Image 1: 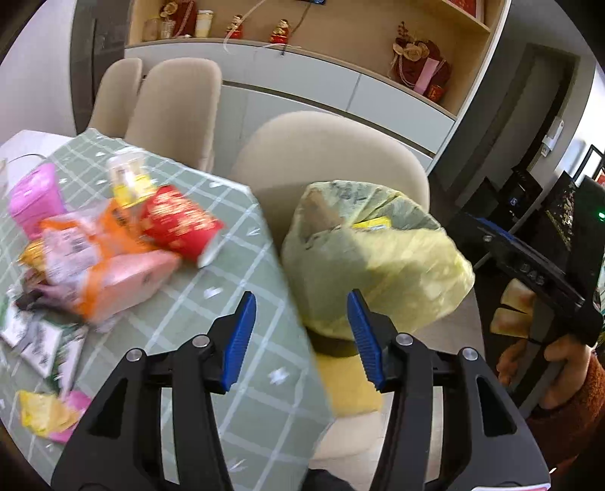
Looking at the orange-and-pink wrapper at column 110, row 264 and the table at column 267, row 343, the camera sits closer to the orange-and-pink wrapper.
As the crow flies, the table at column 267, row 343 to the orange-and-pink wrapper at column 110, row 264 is sixteen centimetres.
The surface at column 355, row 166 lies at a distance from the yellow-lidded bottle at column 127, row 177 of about thirty-five centimetres.
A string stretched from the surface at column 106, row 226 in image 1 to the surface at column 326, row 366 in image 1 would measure forty-three centimetres.
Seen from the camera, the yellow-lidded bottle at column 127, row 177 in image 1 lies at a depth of twenty-two centimetres.
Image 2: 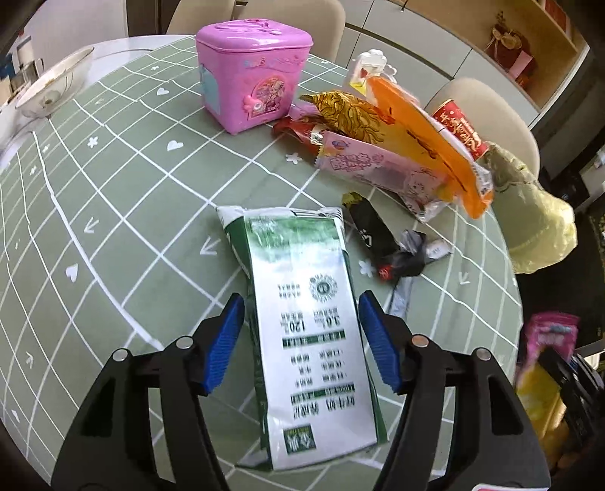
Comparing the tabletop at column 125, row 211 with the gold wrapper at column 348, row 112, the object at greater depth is the gold wrapper.
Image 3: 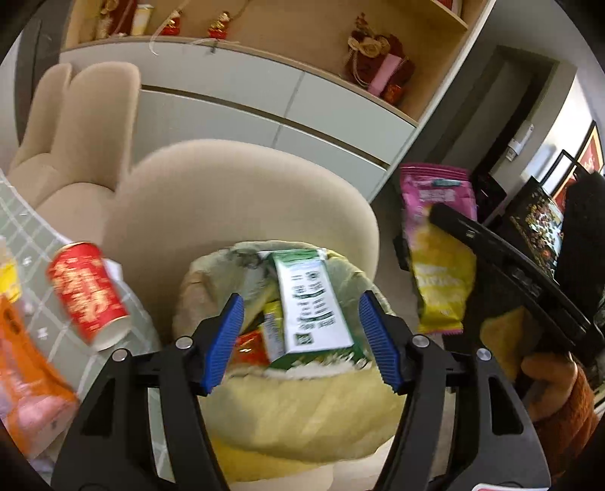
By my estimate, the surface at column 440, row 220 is fifteen centimetres from the camera.
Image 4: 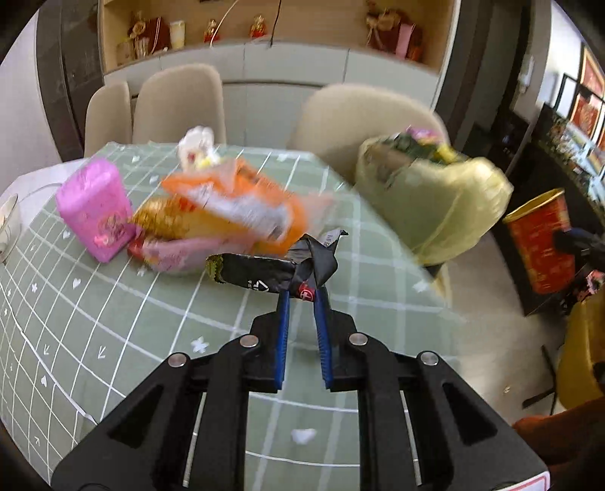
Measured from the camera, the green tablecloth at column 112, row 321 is sixteen centimetres away.
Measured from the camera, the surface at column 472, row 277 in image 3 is fourteen centimetres away.
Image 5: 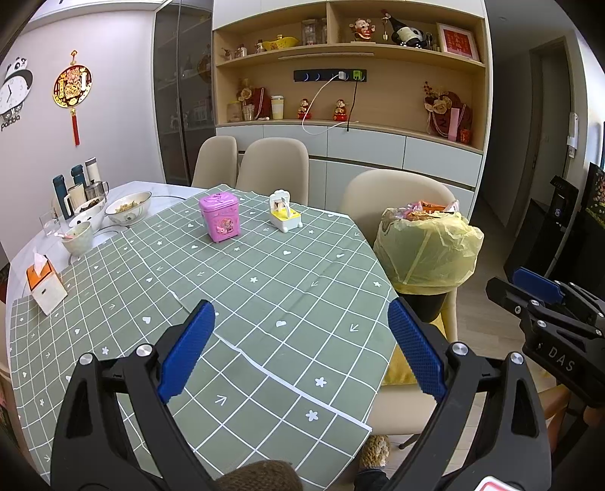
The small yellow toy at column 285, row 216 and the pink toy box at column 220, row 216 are fifteen centimetres apart.
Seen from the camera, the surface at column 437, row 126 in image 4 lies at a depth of forty-one centimetres.
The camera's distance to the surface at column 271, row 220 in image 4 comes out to sixteen centimetres.
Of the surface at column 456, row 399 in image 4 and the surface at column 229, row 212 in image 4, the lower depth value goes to the surface at column 456, row 399 in image 4.
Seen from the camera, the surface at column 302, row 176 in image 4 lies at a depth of thirty-three centimetres.
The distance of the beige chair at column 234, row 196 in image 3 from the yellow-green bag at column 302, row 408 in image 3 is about twenty-one centimetres.
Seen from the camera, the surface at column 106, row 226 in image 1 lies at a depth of nineteen centimetres.
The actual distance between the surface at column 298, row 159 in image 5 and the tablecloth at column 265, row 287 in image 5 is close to eighty-seven centimetres.
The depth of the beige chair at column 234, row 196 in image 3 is twenty-five centimetres.
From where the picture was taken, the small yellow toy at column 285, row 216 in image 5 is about fifty-five centimetres away.
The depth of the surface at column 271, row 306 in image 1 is twenty-three centimetres.
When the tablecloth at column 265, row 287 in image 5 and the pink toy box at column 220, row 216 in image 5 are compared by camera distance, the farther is the pink toy box.
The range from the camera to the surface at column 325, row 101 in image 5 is one hundred thirty-two centimetres.
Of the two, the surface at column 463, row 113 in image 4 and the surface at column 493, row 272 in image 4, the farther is the surface at column 463, row 113 in image 4.
